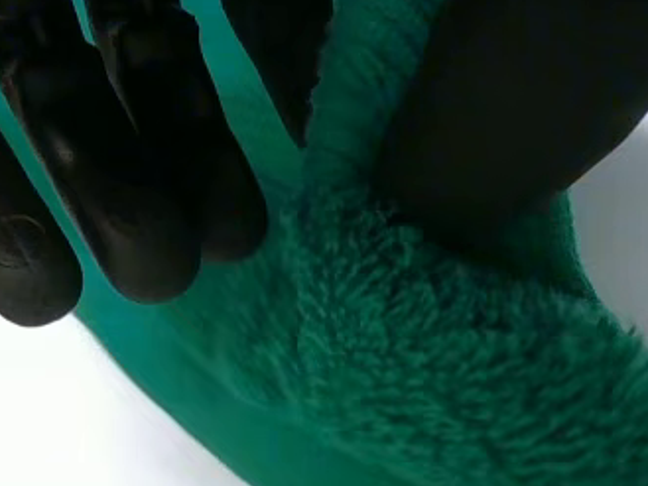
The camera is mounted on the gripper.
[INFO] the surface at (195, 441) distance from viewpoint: 19.9 centimeters
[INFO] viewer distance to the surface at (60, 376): 22.5 centimeters
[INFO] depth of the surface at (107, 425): 21.3 centimeters
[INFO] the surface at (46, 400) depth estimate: 22.5 centimeters
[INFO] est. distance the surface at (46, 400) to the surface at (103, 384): 2.3 centimeters
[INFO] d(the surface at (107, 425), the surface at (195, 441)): 3.1 centimeters
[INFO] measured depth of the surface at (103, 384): 21.7 centimeters
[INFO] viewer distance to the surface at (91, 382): 21.9 centimeters
